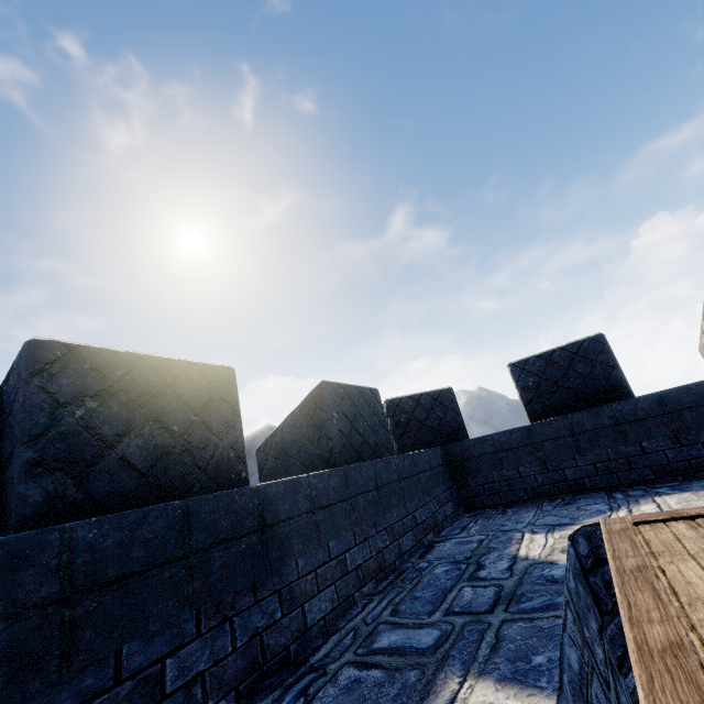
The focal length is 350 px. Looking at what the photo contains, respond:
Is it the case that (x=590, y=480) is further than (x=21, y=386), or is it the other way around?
(x=590, y=480)

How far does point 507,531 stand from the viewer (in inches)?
147

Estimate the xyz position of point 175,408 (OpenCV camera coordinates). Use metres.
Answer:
(-1.19, 0.38, 2.37)

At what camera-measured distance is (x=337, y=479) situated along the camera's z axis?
3086mm

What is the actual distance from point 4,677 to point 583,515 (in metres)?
4.40

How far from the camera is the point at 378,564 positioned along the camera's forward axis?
3.15 m

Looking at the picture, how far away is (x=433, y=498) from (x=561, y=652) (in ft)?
10.1

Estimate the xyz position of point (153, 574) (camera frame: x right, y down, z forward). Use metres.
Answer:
(-0.94, 1.06, 1.67)

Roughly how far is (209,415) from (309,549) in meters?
1.21

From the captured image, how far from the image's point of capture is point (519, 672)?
1507 mm

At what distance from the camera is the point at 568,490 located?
4.74 metres

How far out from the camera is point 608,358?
4945mm

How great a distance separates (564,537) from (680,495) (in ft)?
4.83

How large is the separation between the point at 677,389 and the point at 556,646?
4.15m

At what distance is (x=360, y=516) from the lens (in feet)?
10.4

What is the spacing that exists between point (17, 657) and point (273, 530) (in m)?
1.28

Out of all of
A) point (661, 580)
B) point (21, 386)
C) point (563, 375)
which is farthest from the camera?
point (563, 375)

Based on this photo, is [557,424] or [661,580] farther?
[557,424]

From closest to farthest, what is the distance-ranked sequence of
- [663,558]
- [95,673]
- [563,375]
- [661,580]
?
[95,673] < [661,580] < [663,558] < [563,375]

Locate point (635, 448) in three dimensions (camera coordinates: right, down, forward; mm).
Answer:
(3571, 1213, 4438)

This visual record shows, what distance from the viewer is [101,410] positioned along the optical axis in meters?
2.00

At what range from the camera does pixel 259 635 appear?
2000 mm

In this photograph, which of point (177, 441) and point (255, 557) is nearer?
point (255, 557)
